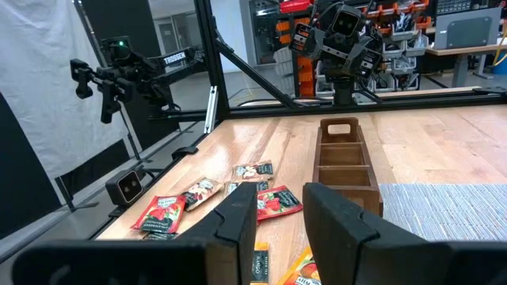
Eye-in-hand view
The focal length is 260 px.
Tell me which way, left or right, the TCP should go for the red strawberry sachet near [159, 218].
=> left
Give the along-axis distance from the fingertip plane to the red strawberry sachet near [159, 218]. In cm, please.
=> 21.6 cm
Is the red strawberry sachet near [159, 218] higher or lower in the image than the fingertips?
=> lower
